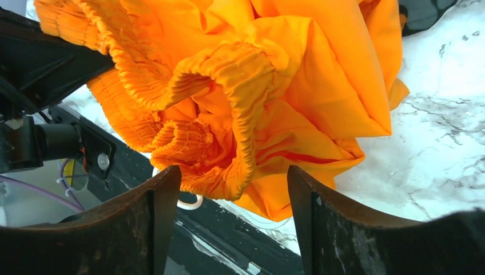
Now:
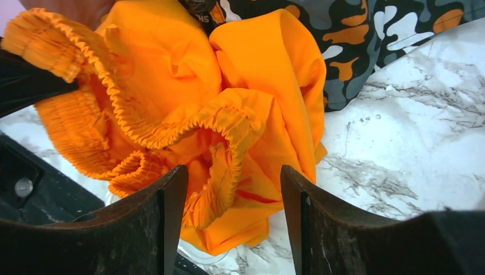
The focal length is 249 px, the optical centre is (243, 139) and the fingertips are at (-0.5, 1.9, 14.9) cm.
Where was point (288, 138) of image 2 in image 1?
[343, 76]
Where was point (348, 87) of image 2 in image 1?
out of view
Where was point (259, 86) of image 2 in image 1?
[295, 10]
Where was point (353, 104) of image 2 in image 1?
[450, 16]
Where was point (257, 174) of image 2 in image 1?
[303, 129]
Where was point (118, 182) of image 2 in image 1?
[158, 154]
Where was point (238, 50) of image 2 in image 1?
out of view
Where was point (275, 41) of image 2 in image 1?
out of view
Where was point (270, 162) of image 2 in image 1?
[322, 112]
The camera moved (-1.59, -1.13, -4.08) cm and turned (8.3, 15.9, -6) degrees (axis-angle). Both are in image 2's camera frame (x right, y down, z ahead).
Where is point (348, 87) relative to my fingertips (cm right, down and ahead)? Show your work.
Match in image 1: out of view, so can't triangulate
Estimated depth ~ 27.3 cm
Right of the camera = (x - centre x) * depth / focal length = (348 - 243) * 27.3 / 249 = 11.5 cm
Down from the camera = (y - centre y) * depth / focal length = (87 - 139) * 27.3 / 249 = -5.7 cm
Offset = (right, down, depth) - fingertips = (11.5, -5.7, 27.3) - (-0.5, 1.9, 14.9) = (12.0, -7.6, 12.4) cm
Is that point where the fingertips would close? no
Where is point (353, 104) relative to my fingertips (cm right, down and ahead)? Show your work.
Match in image 1: (450, 16)
Lens distortion: small
Without the rotation = (450, 16) rotated by (-8.3, -15.9, 6) degrees = (354, 88)
Shift in y = 88 - 104 = -16 px
Pixels from centre = 88 - 139 = -51 px
Depth = (focal length * move down - pixels from centre * move ahead) / shift = (249 * (-1.13) - (-51) * (-4.08)) / (-16) = (-281.37 - 208.08) / (-16) = -489.45 / (-16) = 30.6 cm
Right of the camera = (x - centre x) * depth / focal length = (353 - 243) * 30.6 / 249 = 13.5 cm
Down from the camera = (y - centre y) * depth / focal length = (104 - 139) * 30.6 / 249 = -4.3 cm
Offset = (right, down, depth) - fingertips = (13.5, -4.3, 30.6) - (-0.5, 1.9, 14.9) = (14.0, -6.2, 15.7) cm
Is that point where the fingertips would close? no
